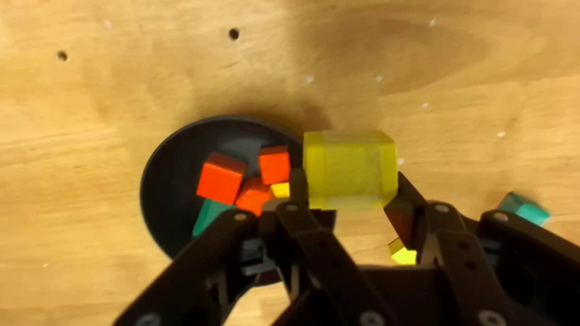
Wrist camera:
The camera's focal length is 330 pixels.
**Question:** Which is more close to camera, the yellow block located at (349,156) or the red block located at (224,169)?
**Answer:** yellow block

